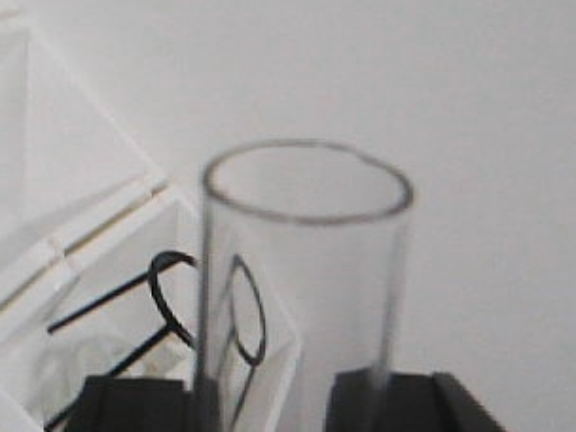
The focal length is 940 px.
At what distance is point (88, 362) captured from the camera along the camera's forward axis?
564mm

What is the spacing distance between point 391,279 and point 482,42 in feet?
0.551

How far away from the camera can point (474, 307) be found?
0.652 metres

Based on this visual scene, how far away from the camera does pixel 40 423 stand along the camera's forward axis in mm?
530

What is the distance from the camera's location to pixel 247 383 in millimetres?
538

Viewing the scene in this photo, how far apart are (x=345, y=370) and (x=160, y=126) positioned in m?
0.573

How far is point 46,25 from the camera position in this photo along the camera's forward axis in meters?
0.659

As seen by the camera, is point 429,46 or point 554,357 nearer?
point 429,46

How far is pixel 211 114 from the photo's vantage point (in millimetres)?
652

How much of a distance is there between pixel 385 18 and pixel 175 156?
0.580 feet

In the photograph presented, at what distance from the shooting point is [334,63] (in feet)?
2.049

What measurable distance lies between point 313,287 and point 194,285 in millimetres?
534

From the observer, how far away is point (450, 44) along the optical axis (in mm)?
606

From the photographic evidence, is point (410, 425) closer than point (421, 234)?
Yes

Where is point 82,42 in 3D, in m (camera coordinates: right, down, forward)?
(-0.145, -0.122, 0.657)

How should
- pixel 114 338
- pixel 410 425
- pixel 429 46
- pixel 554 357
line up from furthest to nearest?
pixel 554 357, pixel 429 46, pixel 114 338, pixel 410 425

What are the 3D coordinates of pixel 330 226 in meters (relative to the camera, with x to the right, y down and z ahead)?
(0.005, 0.001, 0.108)

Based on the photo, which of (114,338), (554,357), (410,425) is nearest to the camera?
(410,425)

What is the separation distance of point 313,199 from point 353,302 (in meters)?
0.013

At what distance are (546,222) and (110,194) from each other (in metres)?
0.300

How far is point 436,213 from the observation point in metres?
0.639

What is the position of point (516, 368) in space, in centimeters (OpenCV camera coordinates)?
(15.8, 10.6, 65.9)

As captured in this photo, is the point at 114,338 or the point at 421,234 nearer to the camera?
the point at 114,338
